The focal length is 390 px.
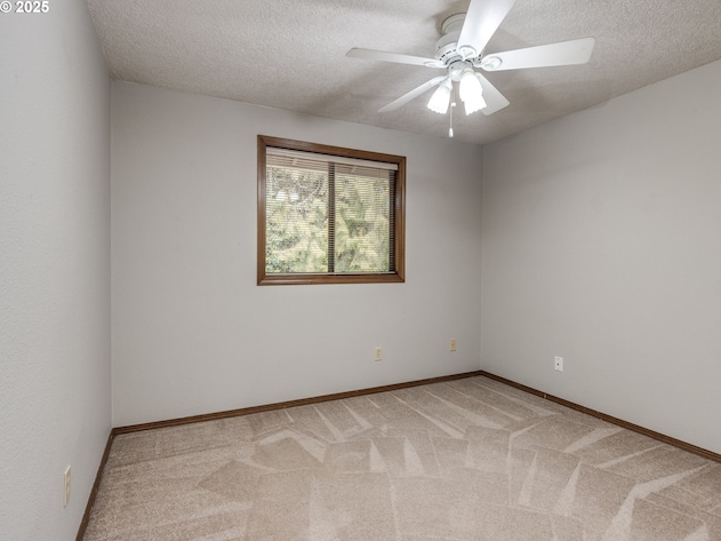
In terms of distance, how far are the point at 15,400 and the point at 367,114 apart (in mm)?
3033

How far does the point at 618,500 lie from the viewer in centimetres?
195

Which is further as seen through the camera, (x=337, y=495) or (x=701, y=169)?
(x=701, y=169)

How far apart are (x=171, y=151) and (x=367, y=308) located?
6.71ft

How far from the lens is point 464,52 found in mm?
1862

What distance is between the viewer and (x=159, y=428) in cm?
279

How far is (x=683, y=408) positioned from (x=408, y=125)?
301 centimetres

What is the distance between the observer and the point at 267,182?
3268mm

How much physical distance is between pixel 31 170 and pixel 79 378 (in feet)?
3.25

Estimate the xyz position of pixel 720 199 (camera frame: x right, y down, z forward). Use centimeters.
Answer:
(223, -44, 238)

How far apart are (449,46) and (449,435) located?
7.87 feet

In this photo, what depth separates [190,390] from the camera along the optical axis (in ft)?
9.55

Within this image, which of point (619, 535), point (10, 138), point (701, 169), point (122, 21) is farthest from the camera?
point (701, 169)

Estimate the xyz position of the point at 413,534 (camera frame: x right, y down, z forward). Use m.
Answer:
(0.23, 1.17, 1.70)

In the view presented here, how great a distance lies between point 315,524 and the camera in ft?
5.82

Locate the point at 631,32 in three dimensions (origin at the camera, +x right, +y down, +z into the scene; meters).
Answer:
(1.48, -1.30, 2.11)

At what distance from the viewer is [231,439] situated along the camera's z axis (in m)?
2.62

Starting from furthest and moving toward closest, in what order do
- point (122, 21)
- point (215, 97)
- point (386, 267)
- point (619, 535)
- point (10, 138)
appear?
point (386, 267) > point (215, 97) > point (122, 21) > point (619, 535) > point (10, 138)

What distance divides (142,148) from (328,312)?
1.90 metres

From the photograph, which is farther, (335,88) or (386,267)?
(386,267)

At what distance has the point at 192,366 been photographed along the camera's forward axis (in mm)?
2918

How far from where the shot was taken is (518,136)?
12.5 feet

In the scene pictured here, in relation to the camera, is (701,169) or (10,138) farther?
(701,169)
